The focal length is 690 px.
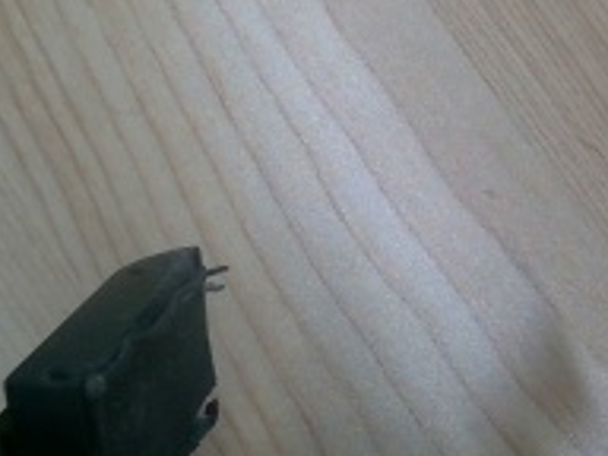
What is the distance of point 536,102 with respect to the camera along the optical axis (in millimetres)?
138

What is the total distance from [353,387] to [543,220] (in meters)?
0.049

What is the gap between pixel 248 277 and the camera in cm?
13.0

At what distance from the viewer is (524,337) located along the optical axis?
12.5 cm

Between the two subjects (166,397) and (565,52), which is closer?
(166,397)

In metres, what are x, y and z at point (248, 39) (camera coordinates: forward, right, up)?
(0.143, -0.010, 0.038)

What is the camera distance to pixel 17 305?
5.09 inches

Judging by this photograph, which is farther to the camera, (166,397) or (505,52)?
(505,52)

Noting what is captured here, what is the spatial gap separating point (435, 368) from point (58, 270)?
0.071 meters

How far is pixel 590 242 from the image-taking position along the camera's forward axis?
0.426ft

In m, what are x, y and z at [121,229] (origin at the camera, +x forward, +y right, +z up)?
(0.133, -0.033, 0.000)

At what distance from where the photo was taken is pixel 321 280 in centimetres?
12.9

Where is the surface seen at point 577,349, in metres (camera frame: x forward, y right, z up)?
(0.124, 0.052, -0.023)

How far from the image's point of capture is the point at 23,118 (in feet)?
0.455

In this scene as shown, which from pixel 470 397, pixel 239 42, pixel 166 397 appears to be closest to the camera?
pixel 166 397

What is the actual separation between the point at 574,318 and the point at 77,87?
0.347ft

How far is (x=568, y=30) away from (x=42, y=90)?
0.107 m

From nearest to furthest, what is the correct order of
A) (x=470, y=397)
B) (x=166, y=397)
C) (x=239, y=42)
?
(x=166, y=397)
(x=470, y=397)
(x=239, y=42)

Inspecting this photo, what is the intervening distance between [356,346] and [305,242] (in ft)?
0.072

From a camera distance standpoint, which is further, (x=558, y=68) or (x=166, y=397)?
(x=558, y=68)

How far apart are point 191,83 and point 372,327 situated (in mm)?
60

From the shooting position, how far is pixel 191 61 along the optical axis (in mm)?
142

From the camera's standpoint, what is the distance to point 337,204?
0.437ft
